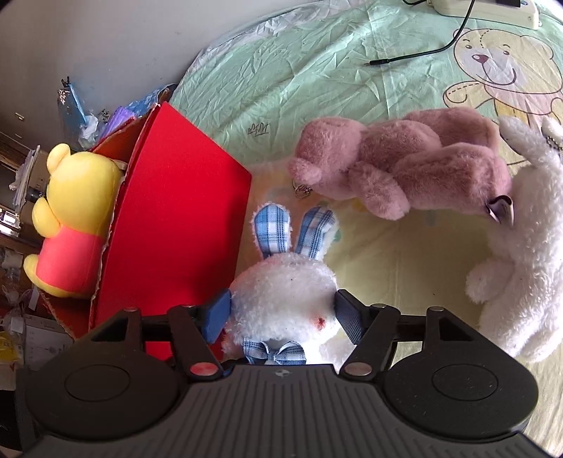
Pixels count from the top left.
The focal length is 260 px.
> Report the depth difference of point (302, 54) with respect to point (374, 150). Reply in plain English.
The gap is 151mm.
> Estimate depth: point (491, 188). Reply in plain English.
It's 96mm away.
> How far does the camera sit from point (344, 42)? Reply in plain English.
I'd say 271mm.
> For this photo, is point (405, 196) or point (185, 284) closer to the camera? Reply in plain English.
Point (405, 196) is nearer the lens.
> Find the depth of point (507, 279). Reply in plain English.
It's about 103mm away.
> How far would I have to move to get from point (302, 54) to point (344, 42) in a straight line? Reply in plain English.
I'd say 63mm.
